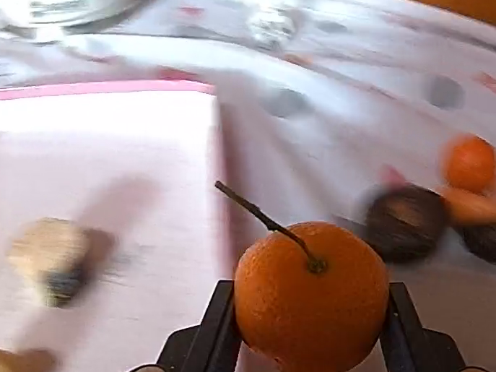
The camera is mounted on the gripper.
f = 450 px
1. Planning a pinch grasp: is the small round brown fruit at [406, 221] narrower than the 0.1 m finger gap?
yes
